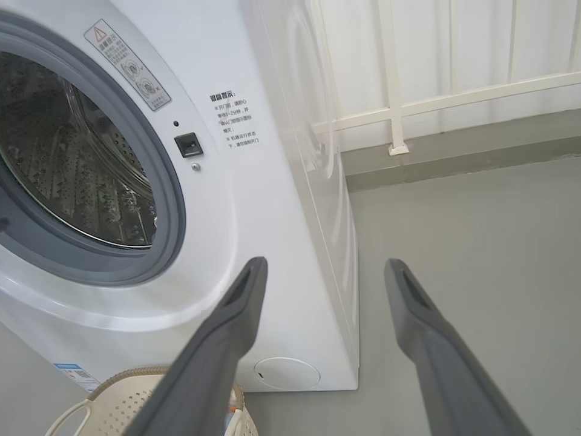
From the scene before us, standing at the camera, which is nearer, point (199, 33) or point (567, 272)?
point (199, 33)

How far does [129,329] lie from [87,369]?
0.621ft

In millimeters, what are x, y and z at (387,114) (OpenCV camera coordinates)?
(291, -312, 863)

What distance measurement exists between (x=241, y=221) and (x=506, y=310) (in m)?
0.503

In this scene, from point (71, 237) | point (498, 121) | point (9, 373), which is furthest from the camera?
point (498, 121)

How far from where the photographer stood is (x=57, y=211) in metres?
0.504

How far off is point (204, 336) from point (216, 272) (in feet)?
1.026

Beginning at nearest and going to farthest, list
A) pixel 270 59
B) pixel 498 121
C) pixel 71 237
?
pixel 270 59 < pixel 71 237 < pixel 498 121

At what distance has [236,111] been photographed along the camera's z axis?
0.797 ft

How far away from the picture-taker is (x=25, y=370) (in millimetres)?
722

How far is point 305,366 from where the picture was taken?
0.438 metres

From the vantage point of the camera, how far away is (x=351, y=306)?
0.481 meters

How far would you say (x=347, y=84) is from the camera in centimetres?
84.8

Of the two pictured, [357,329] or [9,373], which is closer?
[357,329]

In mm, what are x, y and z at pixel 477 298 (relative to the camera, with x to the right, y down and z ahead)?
(356, 155, 531)

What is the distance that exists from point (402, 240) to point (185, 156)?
587 millimetres

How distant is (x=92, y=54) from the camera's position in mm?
260

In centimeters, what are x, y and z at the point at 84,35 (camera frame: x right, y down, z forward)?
(-17.1, -15.2, 25.1)

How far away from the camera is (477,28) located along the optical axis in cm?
71.7

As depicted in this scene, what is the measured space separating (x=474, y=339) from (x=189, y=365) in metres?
0.556

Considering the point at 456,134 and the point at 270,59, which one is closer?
the point at 270,59

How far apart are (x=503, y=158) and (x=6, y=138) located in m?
1.105

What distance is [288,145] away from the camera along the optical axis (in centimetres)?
26.5
